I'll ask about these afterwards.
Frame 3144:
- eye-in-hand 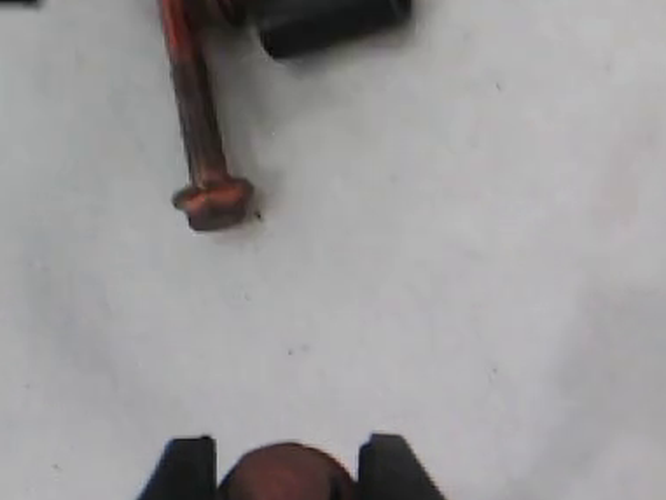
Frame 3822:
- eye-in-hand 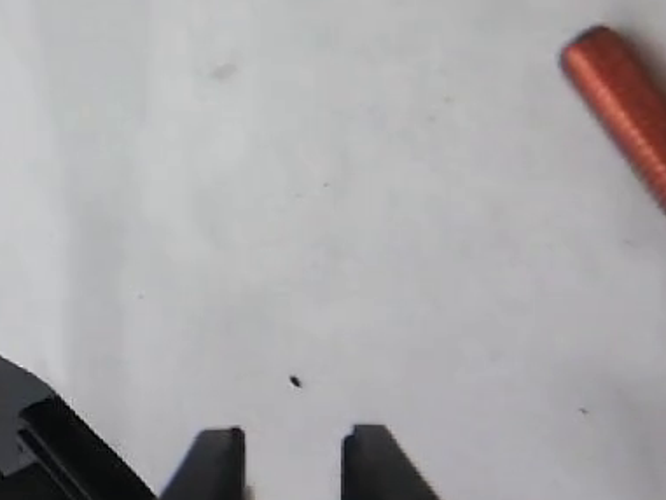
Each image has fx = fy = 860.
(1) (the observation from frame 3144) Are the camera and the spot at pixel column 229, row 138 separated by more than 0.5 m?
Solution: No.
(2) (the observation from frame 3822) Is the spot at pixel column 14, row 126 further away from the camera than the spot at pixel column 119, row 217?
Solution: Yes.
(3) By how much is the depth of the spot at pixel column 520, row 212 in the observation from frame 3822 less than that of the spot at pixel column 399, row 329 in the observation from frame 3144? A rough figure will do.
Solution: 0.05 m.
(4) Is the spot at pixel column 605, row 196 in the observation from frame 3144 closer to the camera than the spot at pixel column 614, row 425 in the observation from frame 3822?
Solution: No.
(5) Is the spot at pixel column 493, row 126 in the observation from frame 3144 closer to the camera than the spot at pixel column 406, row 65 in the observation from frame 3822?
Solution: No.
